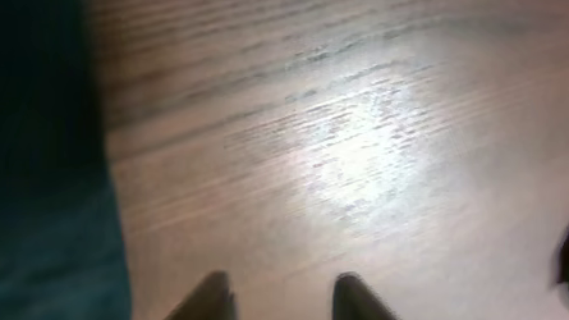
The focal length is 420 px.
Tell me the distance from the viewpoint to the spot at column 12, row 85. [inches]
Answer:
Roughly 4 in.
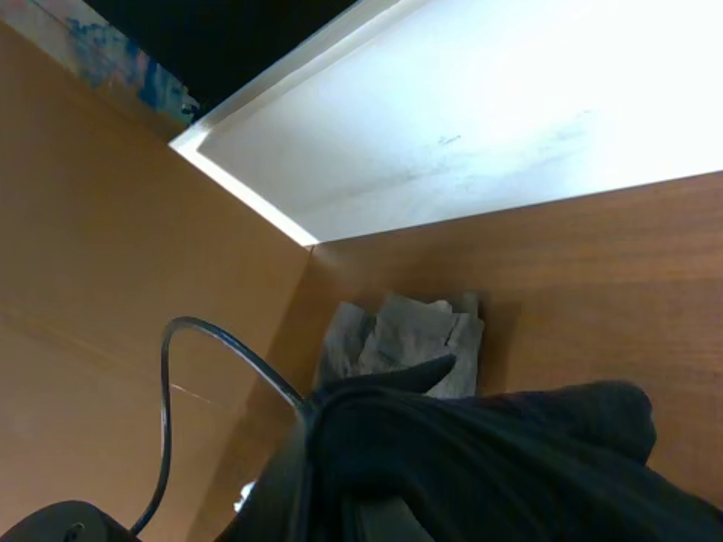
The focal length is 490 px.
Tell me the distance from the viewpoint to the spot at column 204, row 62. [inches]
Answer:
Roughly 37 in.
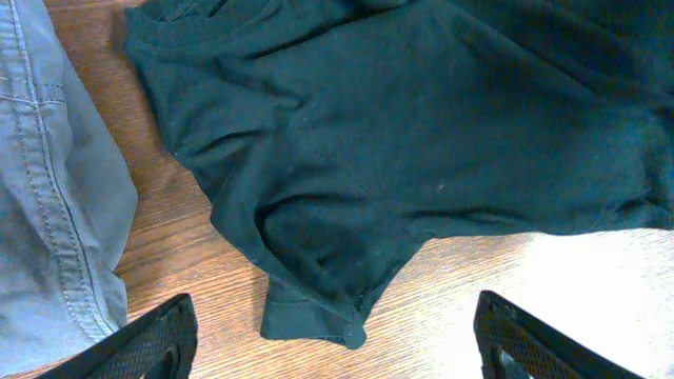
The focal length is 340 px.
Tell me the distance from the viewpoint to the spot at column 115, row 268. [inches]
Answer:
Roughly 8 in.
